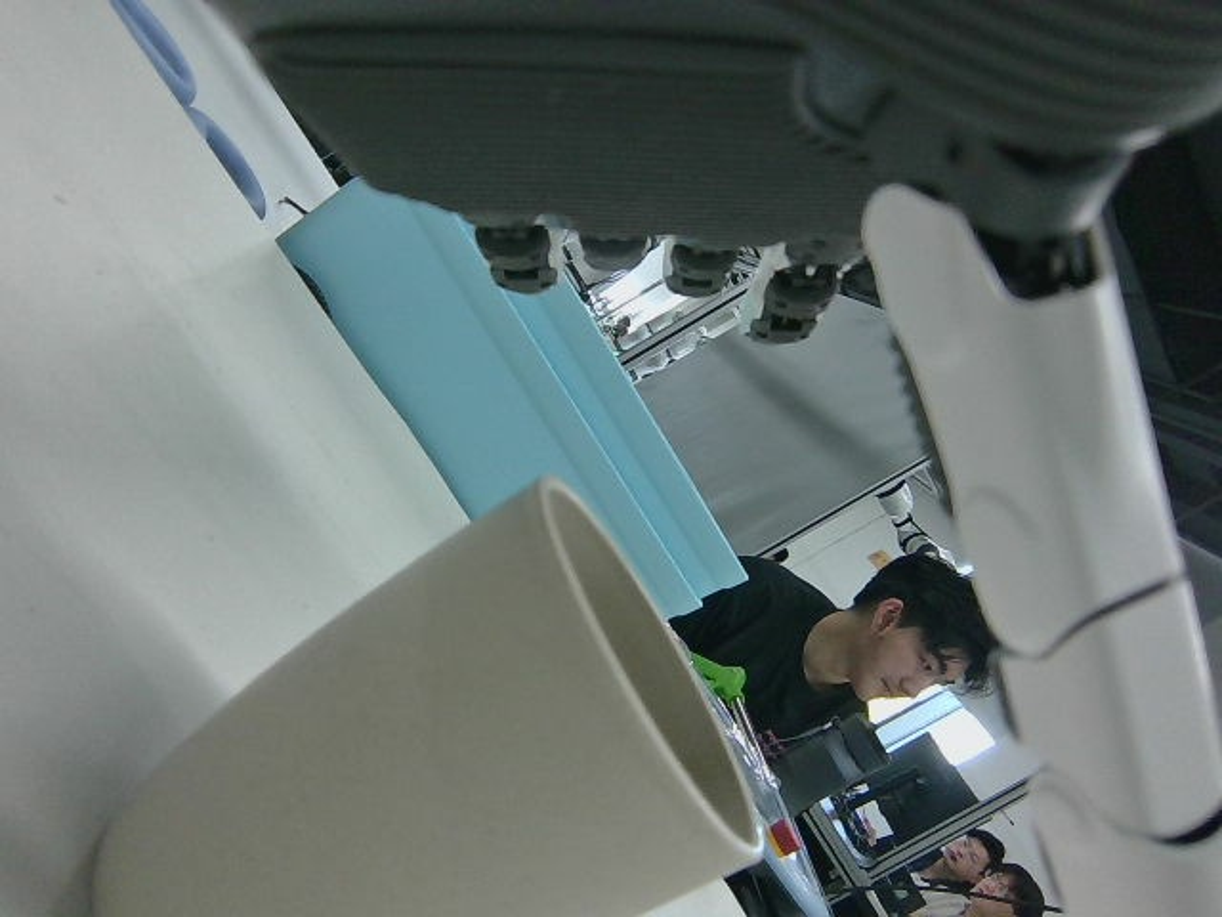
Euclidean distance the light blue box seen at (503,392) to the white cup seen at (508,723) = 37.6 cm
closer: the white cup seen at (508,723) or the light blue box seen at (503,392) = The white cup
